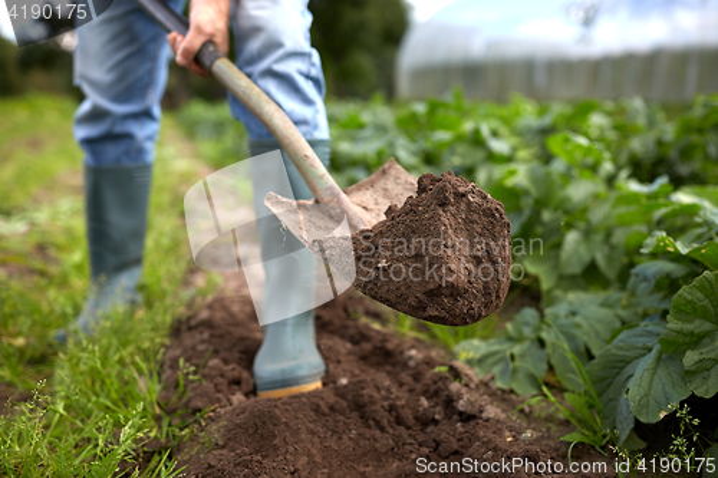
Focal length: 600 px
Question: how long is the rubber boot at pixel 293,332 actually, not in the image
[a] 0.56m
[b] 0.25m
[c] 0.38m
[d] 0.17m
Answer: [c]

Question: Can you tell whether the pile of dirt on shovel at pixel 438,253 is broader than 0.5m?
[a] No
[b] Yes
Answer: [a]

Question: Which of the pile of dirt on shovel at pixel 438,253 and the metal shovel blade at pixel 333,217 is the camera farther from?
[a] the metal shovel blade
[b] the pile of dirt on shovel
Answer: [a]

